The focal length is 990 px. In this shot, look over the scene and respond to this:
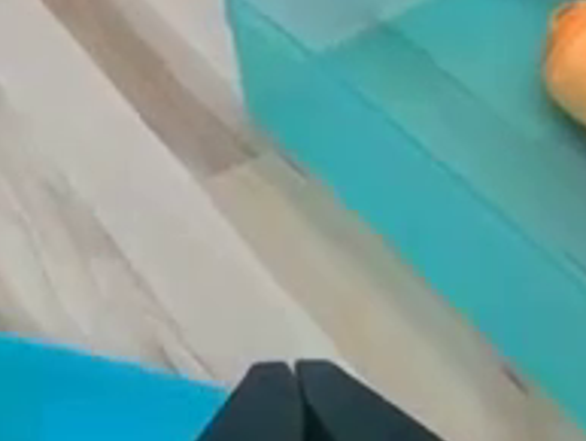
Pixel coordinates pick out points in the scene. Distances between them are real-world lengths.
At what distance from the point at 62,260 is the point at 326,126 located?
11.4cm

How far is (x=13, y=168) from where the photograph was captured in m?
0.404

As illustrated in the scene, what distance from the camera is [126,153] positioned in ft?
1.354

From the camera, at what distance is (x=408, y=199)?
0.366m

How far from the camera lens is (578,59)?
425mm

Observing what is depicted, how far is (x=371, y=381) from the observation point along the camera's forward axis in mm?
353

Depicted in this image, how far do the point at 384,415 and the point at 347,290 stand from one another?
0.940ft

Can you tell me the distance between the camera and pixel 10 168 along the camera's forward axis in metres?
0.403

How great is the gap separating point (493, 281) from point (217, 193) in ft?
0.386

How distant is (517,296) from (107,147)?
0.179 metres

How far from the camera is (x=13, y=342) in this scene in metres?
0.351

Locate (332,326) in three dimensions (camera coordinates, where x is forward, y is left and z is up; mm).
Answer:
(366, -13, -39)

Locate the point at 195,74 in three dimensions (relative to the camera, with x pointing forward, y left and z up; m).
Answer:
(0.446, 0.045, 0.066)

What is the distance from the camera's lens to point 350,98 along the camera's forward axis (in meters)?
0.362

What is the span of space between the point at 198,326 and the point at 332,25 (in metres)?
0.170

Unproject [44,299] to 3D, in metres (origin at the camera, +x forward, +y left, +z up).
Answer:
(0.364, 0.094, -0.030)

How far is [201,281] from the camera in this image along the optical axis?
0.374 metres

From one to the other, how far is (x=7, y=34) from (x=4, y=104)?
0.156ft
